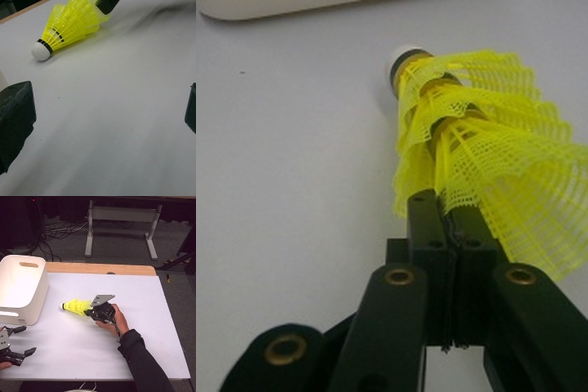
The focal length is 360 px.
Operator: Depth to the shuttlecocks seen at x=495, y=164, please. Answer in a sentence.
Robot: The distance between the lens and the shuttlecocks seen at x=495, y=164 is 104 millimetres.
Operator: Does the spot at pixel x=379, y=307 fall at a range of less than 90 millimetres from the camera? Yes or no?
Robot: Yes
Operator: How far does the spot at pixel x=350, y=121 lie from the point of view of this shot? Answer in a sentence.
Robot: From the lens, the spot at pixel x=350, y=121 is about 186 millimetres away.
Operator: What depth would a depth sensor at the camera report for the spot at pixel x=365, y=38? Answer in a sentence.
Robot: Relative to the camera, the spot at pixel x=365, y=38 sits at a depth of 227 millimetres.
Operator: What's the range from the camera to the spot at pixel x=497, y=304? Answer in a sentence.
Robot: The distance between the lens and the spot at pixel x=497, y=304 is 68 millimetres.
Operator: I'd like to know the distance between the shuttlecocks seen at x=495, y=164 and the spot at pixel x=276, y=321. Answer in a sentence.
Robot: As the crow flies, the shuttlecocks seen at x=495, y=164 to the spot at pixel x=276, y=321 is 94 millimetres.
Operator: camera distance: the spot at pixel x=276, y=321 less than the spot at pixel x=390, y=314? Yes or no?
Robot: No
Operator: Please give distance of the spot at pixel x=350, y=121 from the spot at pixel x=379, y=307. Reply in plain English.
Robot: Straight-line distance, the spot at pixel x=350, y=121 to the spot at pixel x=379, y=307: 137 millimetres.
